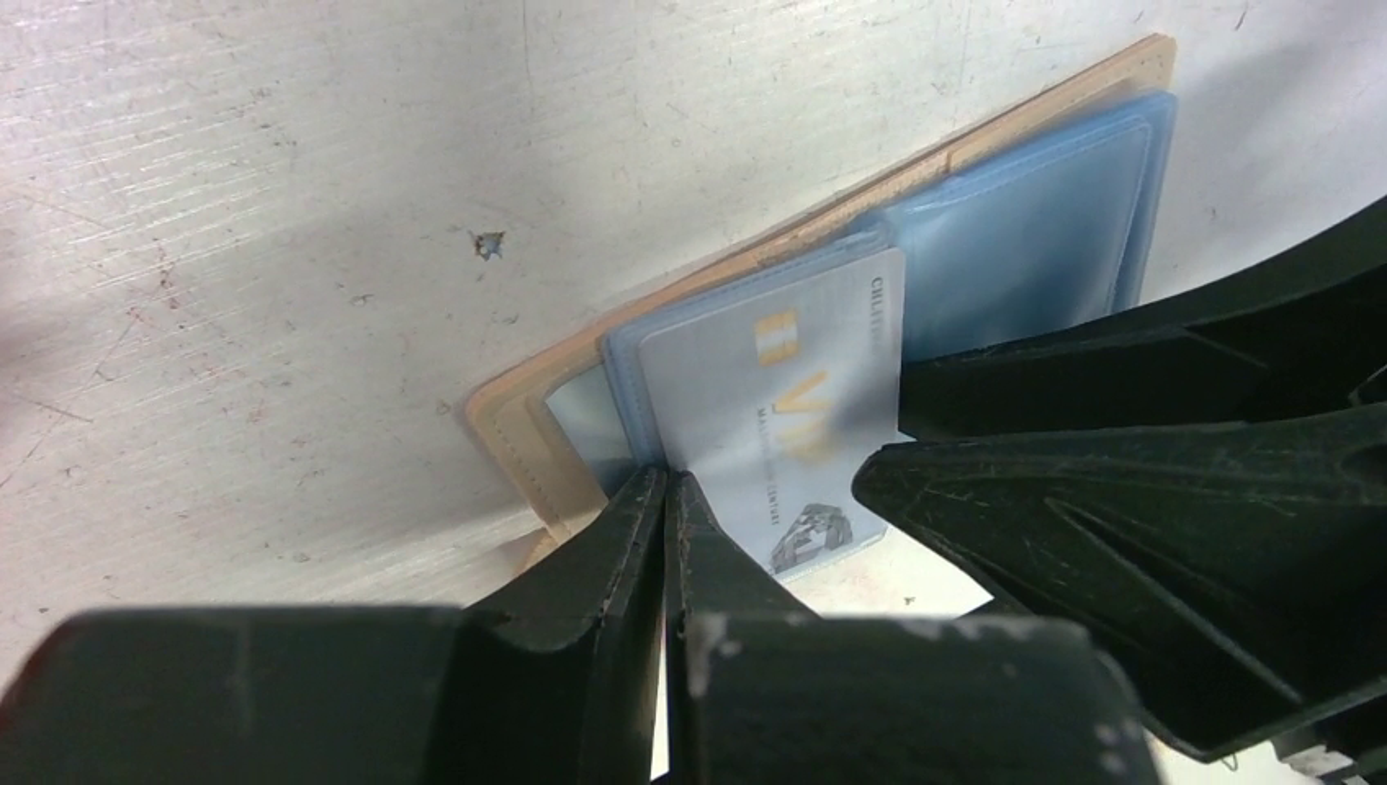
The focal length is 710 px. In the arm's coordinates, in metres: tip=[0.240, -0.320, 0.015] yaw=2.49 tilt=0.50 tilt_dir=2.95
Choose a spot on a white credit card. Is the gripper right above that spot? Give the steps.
White credit card: pixel (772, 375)
Spot straight below the gripper: (653, 462)
Offset right in the image: about 0.023 m
Offset up in the image: about 0.020 m
Image right, in the arm's axes = (cos(yaw), sin(yaw)) = (cos(2.49), sin(2.49)) = (-0.795, 0.606)
Image up, in the arm's axes = (-sin(yaw), cos(yaw)) = (-0.606, -0.795)
Move = offset right * image right + offset up * image up = 0.023 * (-0.795, 0.606) + 0.020 * (-0.606, -0.795) = (-0.030, -0.002) m
New position = tip + move = (0.240, -0.320) + (-0.030, -0.002) = (0.210, -0.322) m
Length of the move = sqrt((-0.030)^2 + (-0.002)^2) = 0.030 m
Lined up (within 0.02 m)? 0.030 >= 0.02, so no
